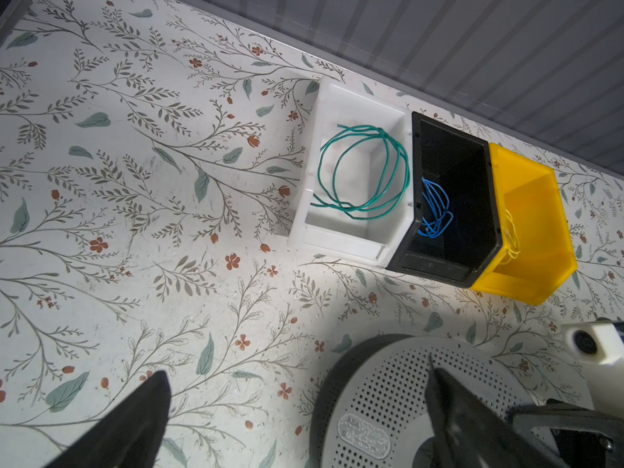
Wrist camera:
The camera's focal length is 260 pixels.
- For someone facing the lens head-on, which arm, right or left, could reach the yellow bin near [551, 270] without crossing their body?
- left
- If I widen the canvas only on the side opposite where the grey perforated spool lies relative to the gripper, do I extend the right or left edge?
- left
